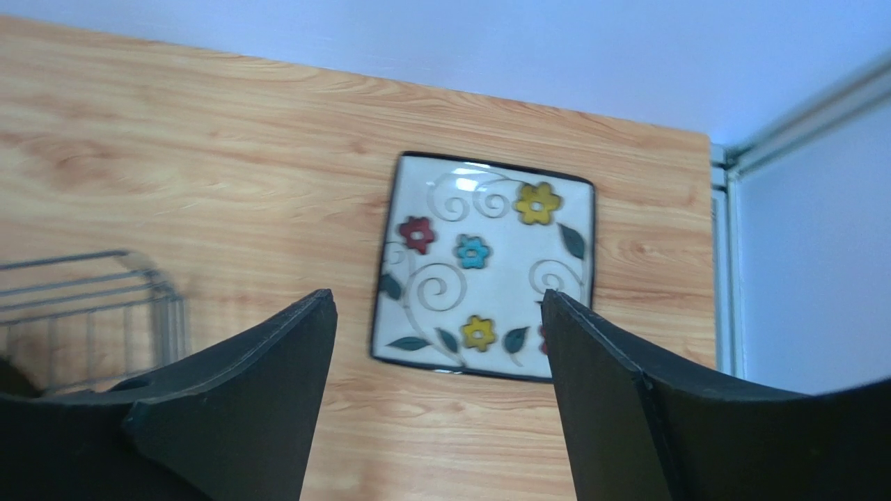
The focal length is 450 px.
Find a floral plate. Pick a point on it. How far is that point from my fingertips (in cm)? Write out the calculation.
Where the fingertips would meet: at (437, 300), depth ~ 14.9 cm
Floral plate: at (486, 266), depth ~ 44.8 cm
Ahead = object depth - fingertip depth = 44.8 - 14.9 = 29.9 cm
Right of the fingertips ~ 4.8 cm
Down from the fingertips ~ 0.1 cm
Total distance = sqrt(ahead**2 + right**2 + down**2) = sqrt(29.9**2 + 4.8**2 + 0.1**2) = 30.3 cm
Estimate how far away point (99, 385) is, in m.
0.396
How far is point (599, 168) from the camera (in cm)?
49.8
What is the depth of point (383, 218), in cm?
46.0
